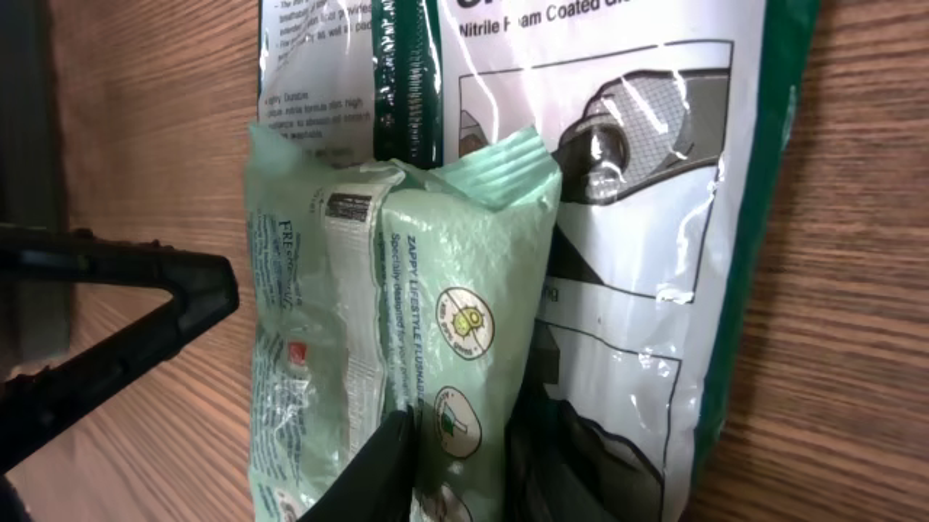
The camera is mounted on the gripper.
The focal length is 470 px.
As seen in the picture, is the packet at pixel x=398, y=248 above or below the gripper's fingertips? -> In the picture, the packet at pixel x=398, y=248 is above the gripper's fingertips.
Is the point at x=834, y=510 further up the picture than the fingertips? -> No.
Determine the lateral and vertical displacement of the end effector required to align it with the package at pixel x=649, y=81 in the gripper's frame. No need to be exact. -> Move 3 centimeters to the right and 7 centimeters up.
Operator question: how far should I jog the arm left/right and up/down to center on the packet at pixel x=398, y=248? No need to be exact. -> Shift 1 centimeter to the left and 4 centimeters up.
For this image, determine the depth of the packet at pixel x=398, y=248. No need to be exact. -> Close to 8 centimeters.
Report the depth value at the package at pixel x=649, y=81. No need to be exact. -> The package at pixel x=649, y=81 sits about 7 centimeters away.
